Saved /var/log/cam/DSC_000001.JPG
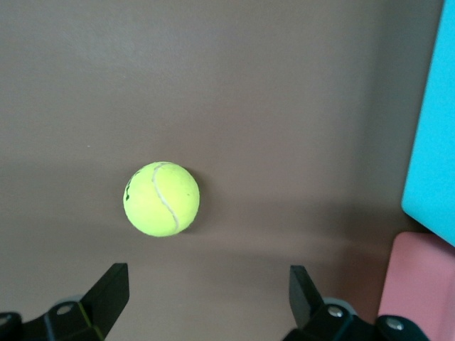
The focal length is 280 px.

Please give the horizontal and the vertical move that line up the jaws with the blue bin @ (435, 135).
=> right by 19.0 centimetres, up by 8.2 centimetres
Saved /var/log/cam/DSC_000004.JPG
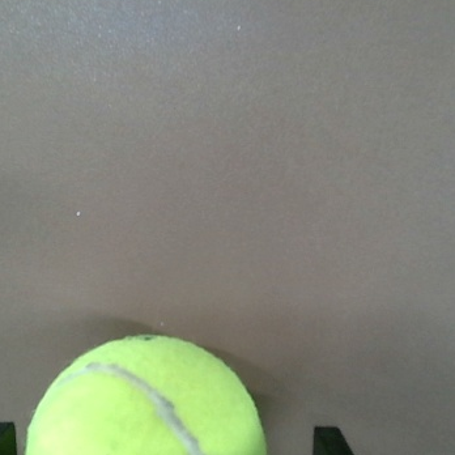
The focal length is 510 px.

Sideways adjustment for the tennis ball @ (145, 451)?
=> left by 0.3 centimetres
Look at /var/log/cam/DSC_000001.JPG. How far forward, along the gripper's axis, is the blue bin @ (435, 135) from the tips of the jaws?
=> 8.1 centimetres
